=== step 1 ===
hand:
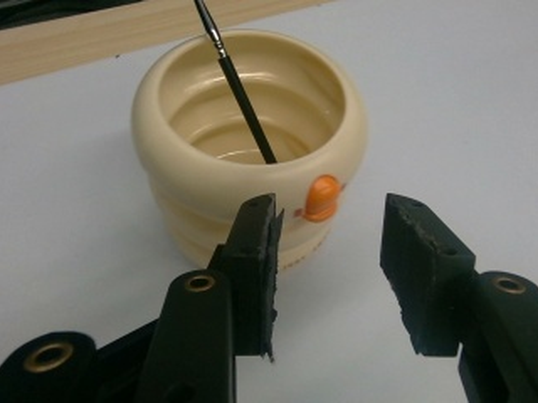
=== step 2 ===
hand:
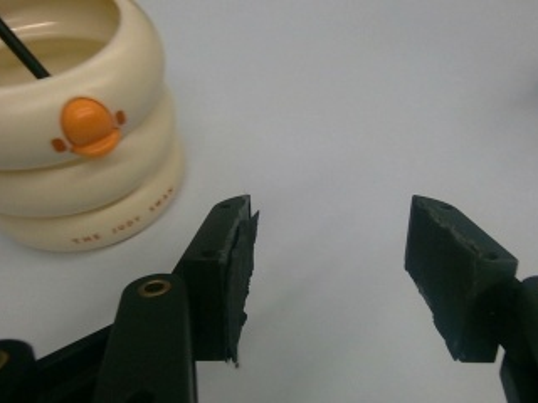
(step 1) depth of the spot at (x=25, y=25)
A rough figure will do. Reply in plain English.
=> Maybe 35 cm.
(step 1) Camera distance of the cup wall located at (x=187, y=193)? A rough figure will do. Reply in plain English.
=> Its depth is about 14 cm.
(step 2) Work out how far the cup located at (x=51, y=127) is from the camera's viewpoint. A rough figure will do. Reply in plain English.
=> 13 cm.
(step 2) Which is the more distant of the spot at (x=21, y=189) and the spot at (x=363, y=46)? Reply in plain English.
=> The spot at (x=363, y=46) is farther.
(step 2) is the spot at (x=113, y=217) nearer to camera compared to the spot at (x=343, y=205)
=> yes
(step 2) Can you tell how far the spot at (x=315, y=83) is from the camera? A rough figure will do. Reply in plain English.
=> I'd say 29 cm.
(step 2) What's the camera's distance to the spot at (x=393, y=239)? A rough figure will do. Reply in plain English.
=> It's 22 cm away.
